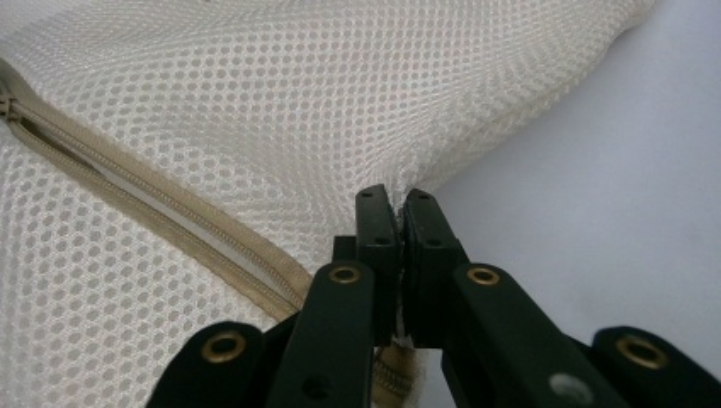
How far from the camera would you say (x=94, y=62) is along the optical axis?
0.544ft

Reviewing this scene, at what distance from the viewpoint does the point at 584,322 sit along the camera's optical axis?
128 mm

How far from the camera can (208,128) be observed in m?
0.144

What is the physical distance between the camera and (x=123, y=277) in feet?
0.373

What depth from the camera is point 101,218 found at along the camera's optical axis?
12.6cm

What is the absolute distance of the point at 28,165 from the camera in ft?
0.465

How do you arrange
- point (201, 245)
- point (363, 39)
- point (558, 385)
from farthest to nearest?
point (363, 39), point (201, 245), point (558, 385)

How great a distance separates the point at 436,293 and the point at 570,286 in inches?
3.33

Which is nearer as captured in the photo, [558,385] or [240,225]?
[558,385]

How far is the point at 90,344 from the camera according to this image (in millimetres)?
104

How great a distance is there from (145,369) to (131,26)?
0.170 metres

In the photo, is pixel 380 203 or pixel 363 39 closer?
pixel 380 203

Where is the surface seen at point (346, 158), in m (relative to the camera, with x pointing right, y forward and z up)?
(-0.005, 0.142, 0.017)

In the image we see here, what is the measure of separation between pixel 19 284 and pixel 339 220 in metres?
0.105

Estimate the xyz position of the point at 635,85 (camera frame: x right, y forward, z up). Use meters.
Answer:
(0.131, 0.175, 0.056)

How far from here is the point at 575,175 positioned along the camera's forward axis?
0.508 feet

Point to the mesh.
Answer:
(255, 102)

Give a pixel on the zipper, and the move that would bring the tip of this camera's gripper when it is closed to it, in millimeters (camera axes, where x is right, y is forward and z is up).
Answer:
(170,211), offset (-74, 14, 4)

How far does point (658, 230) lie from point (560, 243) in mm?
39
